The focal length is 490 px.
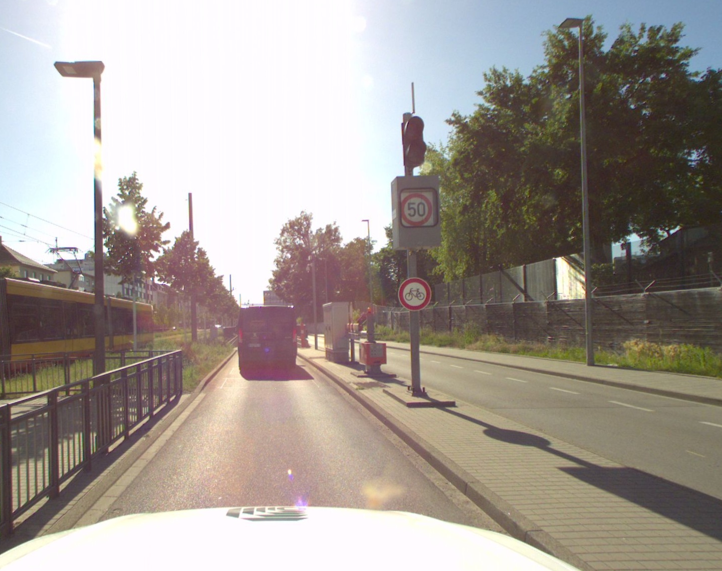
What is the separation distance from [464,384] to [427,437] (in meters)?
6.40

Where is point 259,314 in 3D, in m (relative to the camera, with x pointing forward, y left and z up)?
(15.58, 3.38, -0.92)

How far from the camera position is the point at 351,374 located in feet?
42.0

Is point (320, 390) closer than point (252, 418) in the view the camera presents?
No

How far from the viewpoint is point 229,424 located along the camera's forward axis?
6792 millimetres

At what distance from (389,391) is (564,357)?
11.0m

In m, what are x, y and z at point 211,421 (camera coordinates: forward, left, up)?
(6.96, 2.28, -2.04)

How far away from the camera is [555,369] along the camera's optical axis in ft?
49.3

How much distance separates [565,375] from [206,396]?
9.94m

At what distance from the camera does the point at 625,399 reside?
10339 millimetres

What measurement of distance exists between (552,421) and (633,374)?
21.6 ft

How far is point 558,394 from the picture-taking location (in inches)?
424

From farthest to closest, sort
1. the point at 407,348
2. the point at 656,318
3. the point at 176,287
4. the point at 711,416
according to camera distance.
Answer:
1. the point at 407,348
2. the point at 176,287
3. the point at 656,318
4. the point at 711,416

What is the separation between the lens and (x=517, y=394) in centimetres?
1062

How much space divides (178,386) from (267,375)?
4170 millimetres

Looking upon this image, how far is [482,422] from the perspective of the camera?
682cm

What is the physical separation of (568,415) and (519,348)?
13432 mm

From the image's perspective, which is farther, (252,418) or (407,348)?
(407,348)

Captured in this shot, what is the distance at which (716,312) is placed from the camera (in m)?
14.5

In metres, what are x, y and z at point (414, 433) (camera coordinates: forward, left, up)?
(6.19, -0.61, -1.82)

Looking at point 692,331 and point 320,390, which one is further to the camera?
point 692,331

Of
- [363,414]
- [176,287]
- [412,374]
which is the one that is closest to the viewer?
[363,414]

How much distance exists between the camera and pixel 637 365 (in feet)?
49.0
